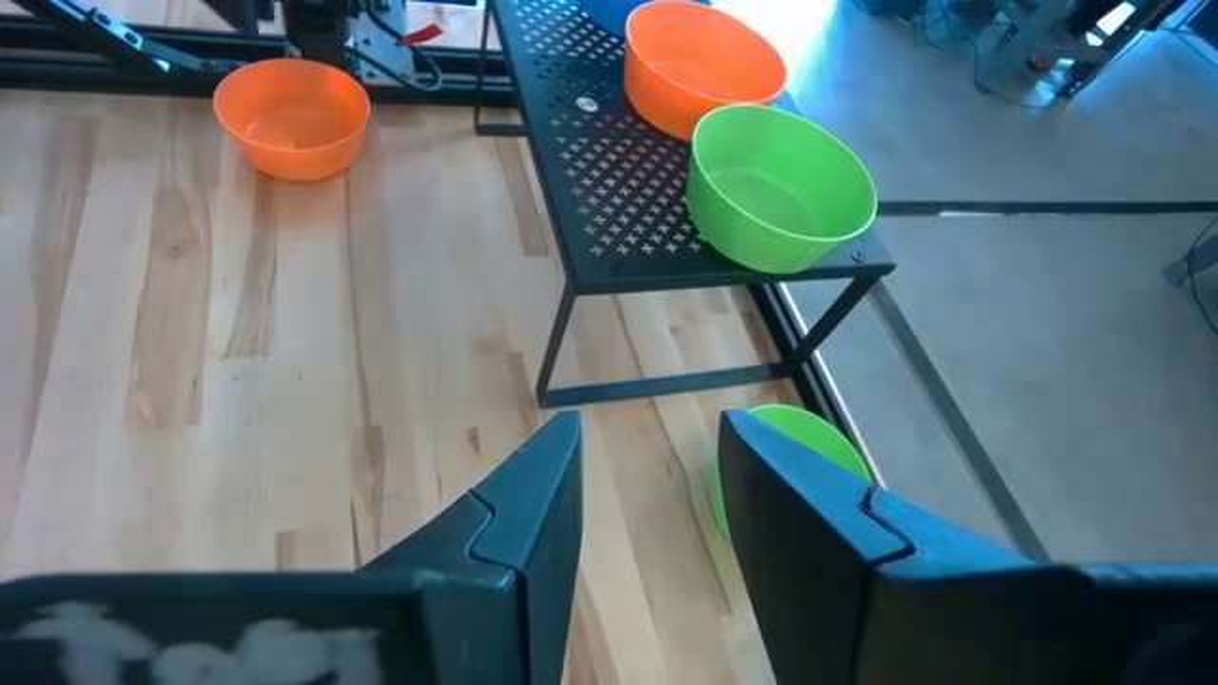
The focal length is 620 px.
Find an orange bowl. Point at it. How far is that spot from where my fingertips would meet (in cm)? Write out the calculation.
Where the fingertips would meet: pixel (666, 443), depth ≈ 10.9 cm
Orange bowl: pixel (705, 65), depth ≈ 46.5 cm
Forward = object depth - fingertip depth = 46.5 - 10.9 = 35.6 cm
Right of the fingertips ≈ 6.4 cm
Down from the fingertips ≈ -22.4 cm
Distance = √(forward² + right² + down²) = √(35.6² + 6.4² + (-22.4)²) = 42.5 cm
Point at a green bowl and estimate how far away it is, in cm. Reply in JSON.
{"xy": [781, 191], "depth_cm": 42.4}
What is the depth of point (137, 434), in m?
0.384
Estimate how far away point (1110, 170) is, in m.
2.812
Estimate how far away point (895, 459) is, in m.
1.572
